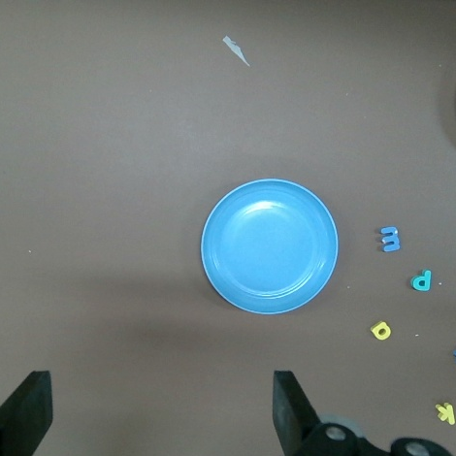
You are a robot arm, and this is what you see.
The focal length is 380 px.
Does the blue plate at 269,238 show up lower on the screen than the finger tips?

No.

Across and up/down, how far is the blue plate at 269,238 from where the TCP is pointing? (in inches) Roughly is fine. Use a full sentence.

Depth aside, aligning with the blue plate at 269,238 needs a move of 5in right and 1in up.

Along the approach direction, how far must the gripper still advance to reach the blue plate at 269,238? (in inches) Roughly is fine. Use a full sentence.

Looking down the gripper's axis, the fingertips are behind the blue plate at 269,238 by 16in.

